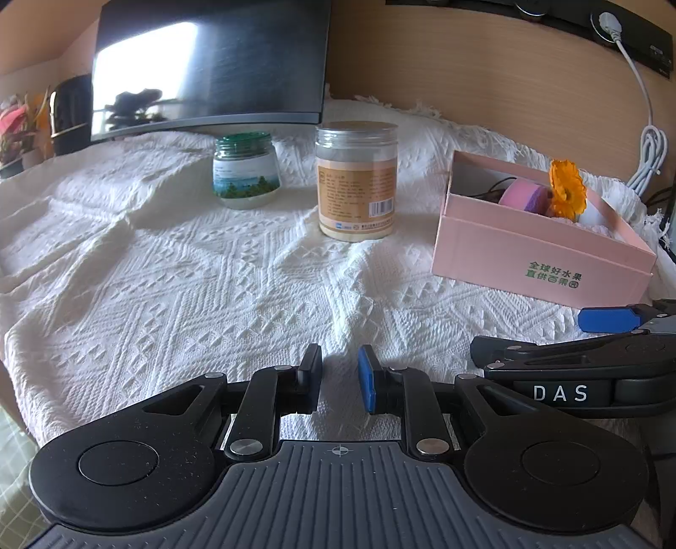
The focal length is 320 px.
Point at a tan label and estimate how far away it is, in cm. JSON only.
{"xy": [357, 182], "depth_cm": 25.8}
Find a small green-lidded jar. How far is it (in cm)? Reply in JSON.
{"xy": [245, 171], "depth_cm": 32.1}
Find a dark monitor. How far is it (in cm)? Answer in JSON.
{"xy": [211, 63], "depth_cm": 40.3}
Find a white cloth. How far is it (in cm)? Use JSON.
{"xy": [169, 287], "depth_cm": 22.3}
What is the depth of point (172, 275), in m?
0.236
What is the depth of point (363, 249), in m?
0.263
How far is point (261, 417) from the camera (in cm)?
7.1
